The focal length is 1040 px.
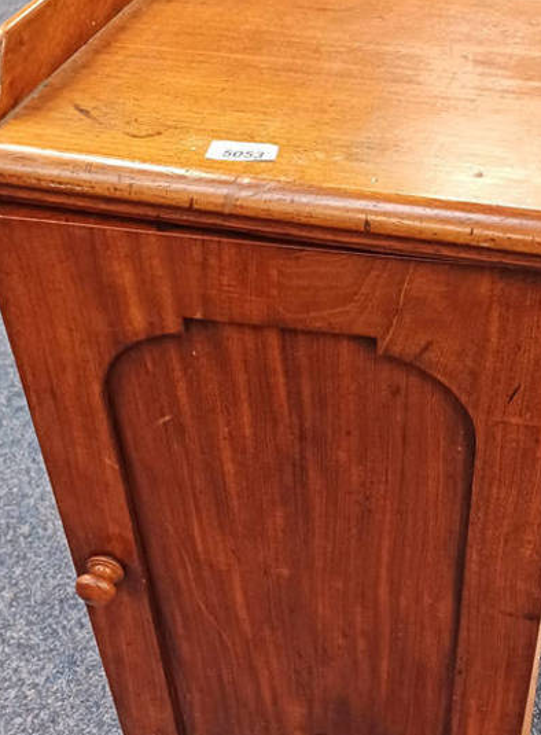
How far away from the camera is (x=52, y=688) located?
1355 millimetres

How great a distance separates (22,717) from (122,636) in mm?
414

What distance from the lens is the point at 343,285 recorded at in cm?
68

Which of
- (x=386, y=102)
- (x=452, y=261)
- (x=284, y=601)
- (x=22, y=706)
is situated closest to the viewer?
(x=452, y=261)

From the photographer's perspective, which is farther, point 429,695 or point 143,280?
point 429,695

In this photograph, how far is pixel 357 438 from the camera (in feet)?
2.57

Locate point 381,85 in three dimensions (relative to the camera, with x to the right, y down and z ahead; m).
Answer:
(0.09, -0.22, 0.81)

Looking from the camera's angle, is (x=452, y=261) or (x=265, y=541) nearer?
(x=452, y=261)

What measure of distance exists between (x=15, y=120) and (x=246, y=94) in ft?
0.57

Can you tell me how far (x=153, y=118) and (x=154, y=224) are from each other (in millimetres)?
107

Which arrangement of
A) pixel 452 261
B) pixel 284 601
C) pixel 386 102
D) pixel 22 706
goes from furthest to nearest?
pixel 22 706
pixel 284 601
pixel 386 102
pixel 452 261

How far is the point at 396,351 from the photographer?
709 millimetres

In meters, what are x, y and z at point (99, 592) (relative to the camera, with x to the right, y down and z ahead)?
(-0.15, 0.20, 0.90)

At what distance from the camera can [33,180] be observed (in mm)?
686

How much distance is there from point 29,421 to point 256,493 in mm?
975

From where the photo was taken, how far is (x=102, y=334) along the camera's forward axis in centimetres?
77

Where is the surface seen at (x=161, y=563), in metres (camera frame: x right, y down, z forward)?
(-0.10, 0.18, 0.93)

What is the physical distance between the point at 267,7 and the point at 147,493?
450mm

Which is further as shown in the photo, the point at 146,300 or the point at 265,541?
the point at 265,541

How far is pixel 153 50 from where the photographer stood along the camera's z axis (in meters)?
0.87

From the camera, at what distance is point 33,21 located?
79cm

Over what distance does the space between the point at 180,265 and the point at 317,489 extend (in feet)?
0.75

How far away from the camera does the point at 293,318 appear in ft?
2.35
